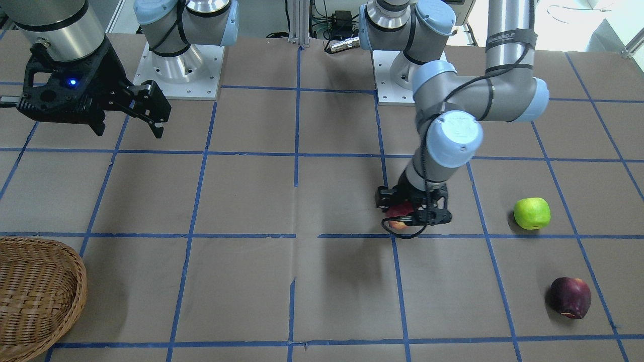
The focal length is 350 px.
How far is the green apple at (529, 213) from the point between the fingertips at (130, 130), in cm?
86.5
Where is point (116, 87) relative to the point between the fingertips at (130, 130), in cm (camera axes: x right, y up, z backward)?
3.5, 4.3, 9.5
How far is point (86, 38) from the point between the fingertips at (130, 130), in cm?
19.0
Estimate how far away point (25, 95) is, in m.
0.38
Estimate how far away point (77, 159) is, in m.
0.93
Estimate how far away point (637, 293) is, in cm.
82.3
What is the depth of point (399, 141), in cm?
101.1
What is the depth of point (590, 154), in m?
1.02
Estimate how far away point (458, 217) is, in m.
0.90
